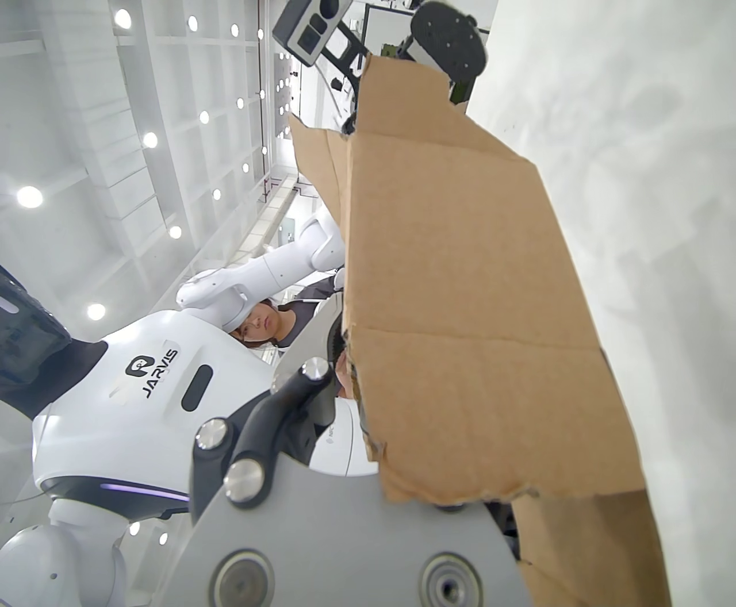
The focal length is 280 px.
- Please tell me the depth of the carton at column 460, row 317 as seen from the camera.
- around 7.2 cm
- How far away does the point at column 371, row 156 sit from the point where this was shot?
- around 9.5 cm
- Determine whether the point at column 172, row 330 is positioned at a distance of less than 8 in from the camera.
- no
